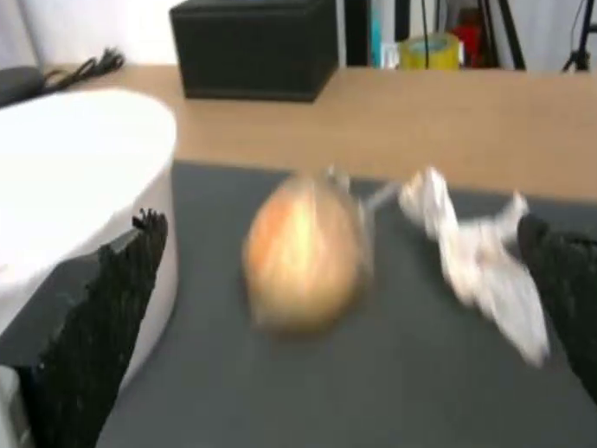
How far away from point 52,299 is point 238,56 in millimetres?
508

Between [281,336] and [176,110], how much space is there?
39.3 cm

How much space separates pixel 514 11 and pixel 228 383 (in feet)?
9.414

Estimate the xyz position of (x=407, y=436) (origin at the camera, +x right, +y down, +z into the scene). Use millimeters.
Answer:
(55, 80, 210)

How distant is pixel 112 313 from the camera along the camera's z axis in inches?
3.62

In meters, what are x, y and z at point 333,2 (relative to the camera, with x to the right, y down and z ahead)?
(0.049, -0.230, 0.583)

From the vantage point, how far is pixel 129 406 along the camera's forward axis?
0.240m

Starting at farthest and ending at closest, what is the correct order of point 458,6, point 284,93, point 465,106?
point 458,6 > point 284,93 > point 465,106

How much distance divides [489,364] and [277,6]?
1.340ft

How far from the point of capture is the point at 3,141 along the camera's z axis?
0.335 metres

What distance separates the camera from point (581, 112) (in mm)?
436

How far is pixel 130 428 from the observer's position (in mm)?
230

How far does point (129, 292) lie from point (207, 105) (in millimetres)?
511

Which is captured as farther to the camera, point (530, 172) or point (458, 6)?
point (458, 6)

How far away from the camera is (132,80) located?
0.713 metres

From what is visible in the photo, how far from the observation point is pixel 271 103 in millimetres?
563

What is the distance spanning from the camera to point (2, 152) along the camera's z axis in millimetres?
335

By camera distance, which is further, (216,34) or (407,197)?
(216,34)

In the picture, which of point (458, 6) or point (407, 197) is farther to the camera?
point (458, 6)

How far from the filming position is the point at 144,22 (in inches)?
29.37

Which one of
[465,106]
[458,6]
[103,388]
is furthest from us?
[458,6]

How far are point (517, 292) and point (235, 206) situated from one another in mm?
231

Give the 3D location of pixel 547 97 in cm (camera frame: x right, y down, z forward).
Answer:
(28.3, -10.8, 47.1)
